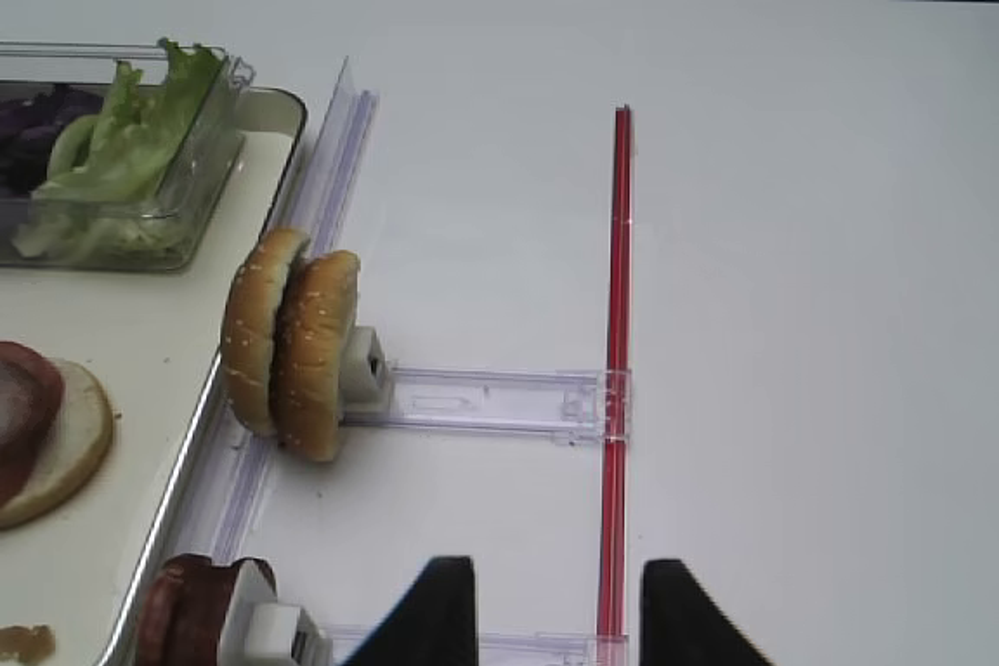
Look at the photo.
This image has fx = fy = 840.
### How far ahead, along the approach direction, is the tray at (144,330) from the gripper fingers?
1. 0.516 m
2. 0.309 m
2

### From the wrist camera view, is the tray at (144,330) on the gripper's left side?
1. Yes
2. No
1

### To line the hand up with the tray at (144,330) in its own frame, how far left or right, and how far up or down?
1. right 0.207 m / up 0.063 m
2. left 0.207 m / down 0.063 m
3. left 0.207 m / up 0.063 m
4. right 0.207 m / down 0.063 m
2

